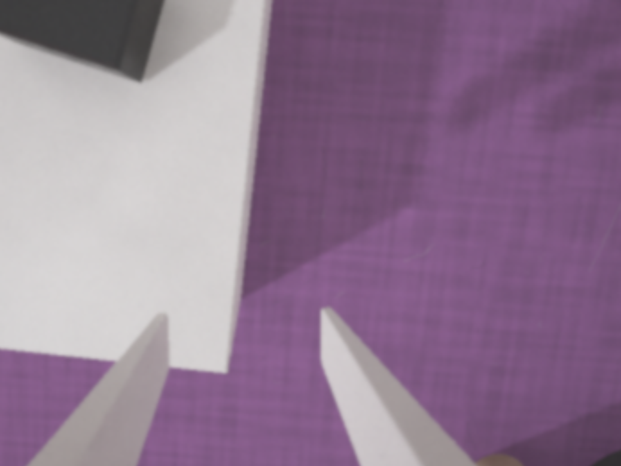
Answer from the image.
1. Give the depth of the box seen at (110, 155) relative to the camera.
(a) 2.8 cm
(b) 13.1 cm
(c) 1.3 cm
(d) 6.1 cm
b
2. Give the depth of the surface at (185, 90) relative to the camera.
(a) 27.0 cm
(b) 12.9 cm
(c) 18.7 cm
b
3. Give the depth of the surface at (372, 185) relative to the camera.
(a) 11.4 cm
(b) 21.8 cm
b
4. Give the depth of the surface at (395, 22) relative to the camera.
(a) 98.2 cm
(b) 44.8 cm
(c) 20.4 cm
c
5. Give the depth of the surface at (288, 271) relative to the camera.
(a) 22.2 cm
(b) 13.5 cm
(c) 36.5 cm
a
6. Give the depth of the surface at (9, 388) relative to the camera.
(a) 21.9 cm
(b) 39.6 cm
a
